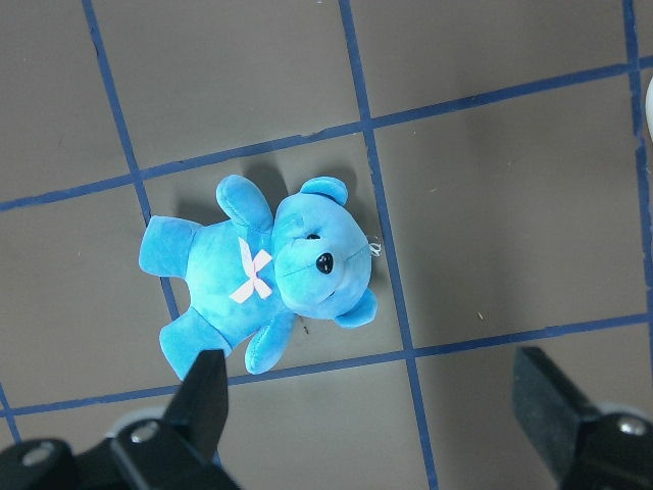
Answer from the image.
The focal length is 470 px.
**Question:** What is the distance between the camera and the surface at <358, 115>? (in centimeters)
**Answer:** 44.4 cm.

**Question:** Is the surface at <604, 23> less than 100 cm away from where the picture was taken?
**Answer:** Yes.

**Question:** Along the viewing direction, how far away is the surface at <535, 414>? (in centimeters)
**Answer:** 12.7 cm.

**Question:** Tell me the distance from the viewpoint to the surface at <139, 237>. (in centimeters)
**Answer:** 48.4 cm.

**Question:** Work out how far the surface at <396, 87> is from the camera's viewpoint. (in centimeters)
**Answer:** 43.6 cm.

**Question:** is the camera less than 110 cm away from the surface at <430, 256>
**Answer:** Yes.

